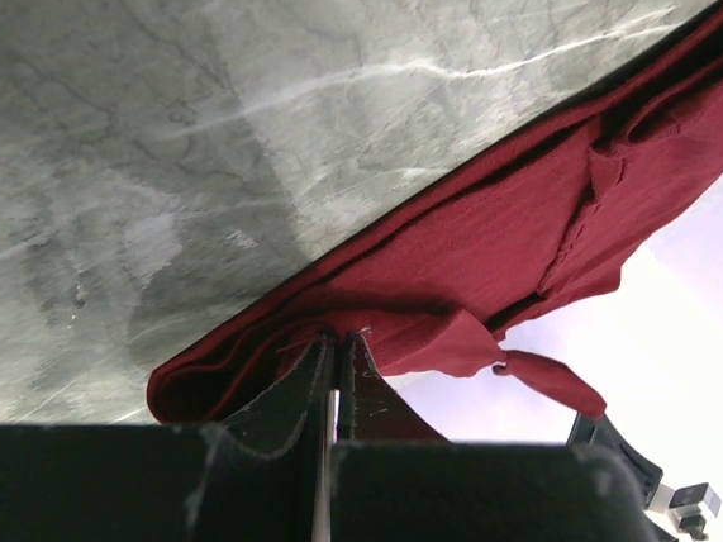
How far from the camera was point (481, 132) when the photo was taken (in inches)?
4.64

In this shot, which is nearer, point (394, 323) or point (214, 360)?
point (214, 360)

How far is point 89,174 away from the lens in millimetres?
70

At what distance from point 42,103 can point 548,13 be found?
0.267 feet

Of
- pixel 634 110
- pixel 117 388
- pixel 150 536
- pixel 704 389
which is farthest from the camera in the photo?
pixel 704 389

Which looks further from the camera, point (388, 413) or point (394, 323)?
point (394, 323)

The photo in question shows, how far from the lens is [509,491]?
0.030m

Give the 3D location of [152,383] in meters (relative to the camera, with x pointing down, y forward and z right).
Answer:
(0.035, 0.154, -0.066)

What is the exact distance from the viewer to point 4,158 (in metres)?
0.061

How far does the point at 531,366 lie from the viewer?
1.999 feet

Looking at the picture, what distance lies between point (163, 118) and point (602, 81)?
0.357ft

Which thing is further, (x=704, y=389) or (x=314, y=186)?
(x=704, y=389)

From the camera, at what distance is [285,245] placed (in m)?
0.120

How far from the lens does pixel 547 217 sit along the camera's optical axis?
0.217 meters

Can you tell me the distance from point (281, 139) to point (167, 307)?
0.058 metres

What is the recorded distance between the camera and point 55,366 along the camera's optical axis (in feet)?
0.388

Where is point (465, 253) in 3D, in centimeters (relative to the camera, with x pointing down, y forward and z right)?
(-0.7, 20.2, 4.2)

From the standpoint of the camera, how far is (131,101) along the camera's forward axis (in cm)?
6.2

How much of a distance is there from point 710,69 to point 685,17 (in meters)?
0.014

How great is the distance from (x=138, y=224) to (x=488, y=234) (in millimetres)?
143

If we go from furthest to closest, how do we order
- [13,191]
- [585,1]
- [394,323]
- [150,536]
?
[394,323], [585,1], [13,191], [150,536]

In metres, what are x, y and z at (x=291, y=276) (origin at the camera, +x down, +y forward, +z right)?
(0.002, 0.141, -0.020)

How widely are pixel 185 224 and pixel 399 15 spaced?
0.170ft
